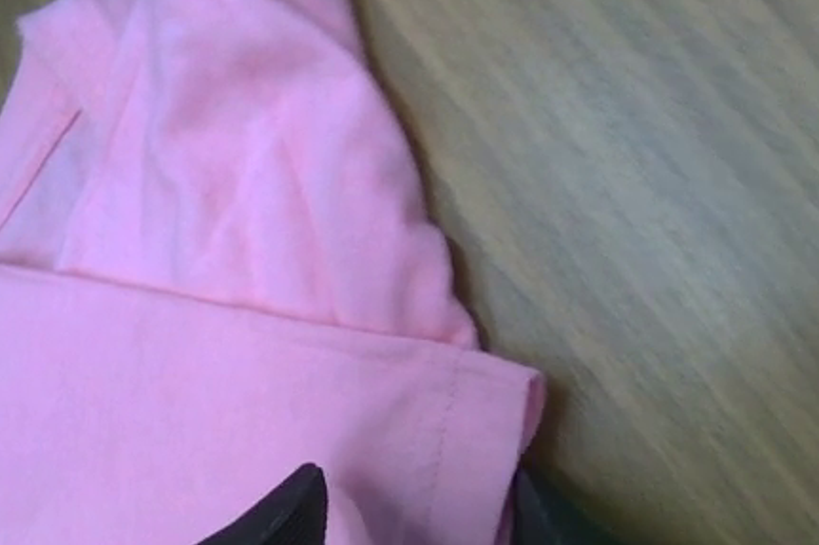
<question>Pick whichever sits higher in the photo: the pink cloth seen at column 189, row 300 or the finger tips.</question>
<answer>the pink cloth seen at column 189, row 300</answer>
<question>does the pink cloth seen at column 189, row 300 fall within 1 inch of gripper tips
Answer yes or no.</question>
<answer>no</answer>
